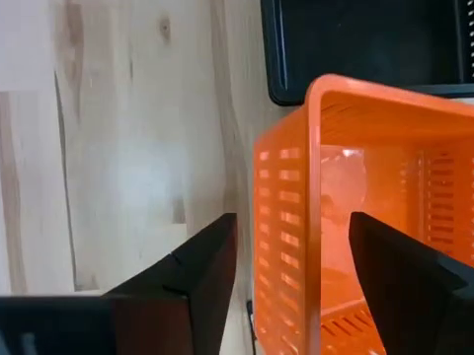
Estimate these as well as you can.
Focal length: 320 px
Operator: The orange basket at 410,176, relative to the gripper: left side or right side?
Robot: right
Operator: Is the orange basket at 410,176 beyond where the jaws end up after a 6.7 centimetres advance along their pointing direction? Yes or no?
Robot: Yes
